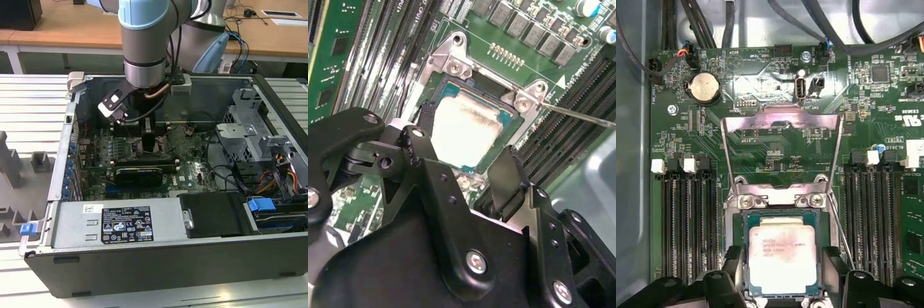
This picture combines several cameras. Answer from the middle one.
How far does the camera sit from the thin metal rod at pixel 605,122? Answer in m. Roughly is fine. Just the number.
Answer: 0.16
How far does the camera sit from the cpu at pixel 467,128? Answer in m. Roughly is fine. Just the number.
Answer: 0.16
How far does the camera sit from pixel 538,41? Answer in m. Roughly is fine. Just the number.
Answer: 0.14
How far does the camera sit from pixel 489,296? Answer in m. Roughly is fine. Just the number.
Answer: 0.06
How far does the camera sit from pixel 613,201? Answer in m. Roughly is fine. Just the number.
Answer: 0.16
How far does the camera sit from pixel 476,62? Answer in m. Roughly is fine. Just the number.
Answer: 0.14
